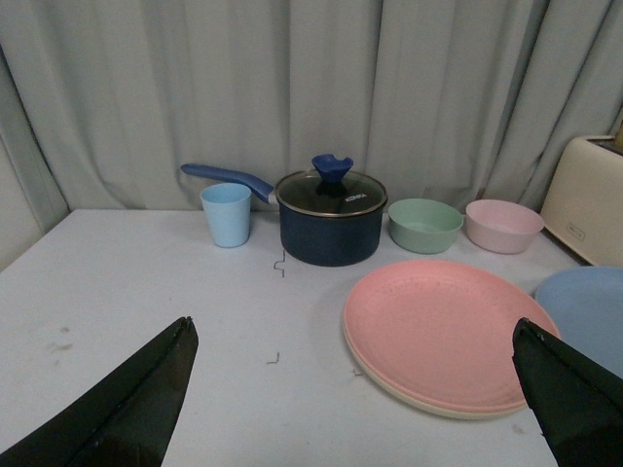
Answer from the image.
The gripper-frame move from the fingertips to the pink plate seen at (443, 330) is 14.4 cm to the right, 24.5 cm down and 25.7 cm forward.
